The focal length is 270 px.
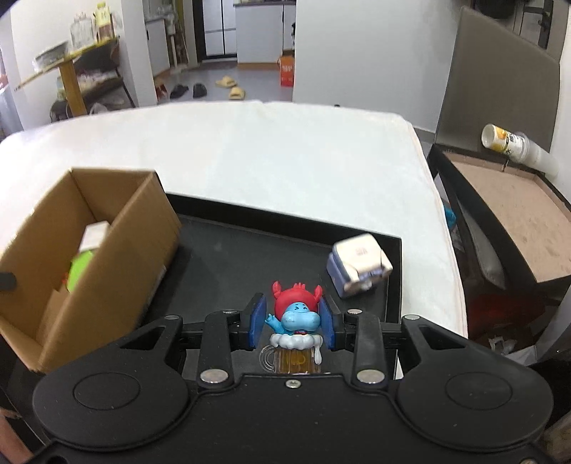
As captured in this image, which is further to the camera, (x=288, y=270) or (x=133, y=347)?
(x=288, y=270)

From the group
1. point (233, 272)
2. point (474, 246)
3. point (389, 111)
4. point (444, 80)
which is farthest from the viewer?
point (389, 111)

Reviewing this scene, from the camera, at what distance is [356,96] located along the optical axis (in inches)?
54.15

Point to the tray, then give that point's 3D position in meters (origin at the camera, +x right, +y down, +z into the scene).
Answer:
(232, 257), at (-0.066, 0.024, 0.279)

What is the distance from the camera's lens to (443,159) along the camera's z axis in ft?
1.390

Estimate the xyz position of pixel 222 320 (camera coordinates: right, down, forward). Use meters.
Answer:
(-0.026, 0.030, 0.089)

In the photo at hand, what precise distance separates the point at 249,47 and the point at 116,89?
4.857ft

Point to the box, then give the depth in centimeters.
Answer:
(118, 246), 18.1 centimeters

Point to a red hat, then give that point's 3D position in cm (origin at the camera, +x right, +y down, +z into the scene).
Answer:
[296, 297], at (0.1, 3.2, 13.8)

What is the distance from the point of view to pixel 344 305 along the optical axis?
244 mm

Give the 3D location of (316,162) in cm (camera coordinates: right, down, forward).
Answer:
(3.4, -11.3, 40.4)

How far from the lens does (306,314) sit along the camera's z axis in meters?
0.126

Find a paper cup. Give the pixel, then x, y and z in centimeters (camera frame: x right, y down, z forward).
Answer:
[514, 146], at (54.1, -21.8, 46.1)

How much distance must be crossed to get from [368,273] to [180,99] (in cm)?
219.1

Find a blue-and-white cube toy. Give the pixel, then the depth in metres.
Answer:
[359, 262], 0.226 metres

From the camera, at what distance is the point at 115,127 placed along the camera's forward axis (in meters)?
0.538

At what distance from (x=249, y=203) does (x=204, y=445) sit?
0.320 metres

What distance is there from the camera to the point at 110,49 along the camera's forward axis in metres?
1.028

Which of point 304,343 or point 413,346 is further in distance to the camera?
point 304,343

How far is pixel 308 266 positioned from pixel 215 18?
3.410 m

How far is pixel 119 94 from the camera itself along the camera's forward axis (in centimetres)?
134.7

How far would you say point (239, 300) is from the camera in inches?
9.71
